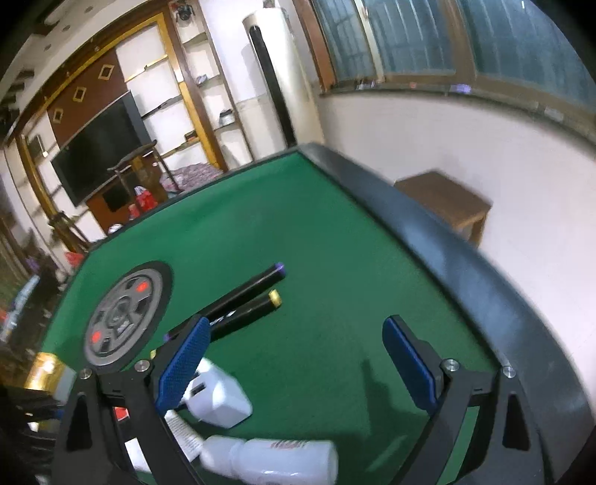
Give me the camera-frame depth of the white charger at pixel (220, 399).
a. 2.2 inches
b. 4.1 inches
b. 4.1 inches

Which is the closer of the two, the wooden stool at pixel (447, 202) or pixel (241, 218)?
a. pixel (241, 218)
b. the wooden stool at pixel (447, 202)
a. pixel (241, 218)

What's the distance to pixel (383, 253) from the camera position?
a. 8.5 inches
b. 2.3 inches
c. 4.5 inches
a. 8.5 inches

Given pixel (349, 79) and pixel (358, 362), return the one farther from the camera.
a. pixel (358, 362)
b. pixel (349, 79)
b. pixel (349, 79)

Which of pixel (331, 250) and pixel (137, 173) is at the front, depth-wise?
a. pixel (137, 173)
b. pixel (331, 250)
b. pixel (331, 250)

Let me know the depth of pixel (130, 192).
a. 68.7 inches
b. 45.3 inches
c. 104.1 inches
b. 45.3 inches

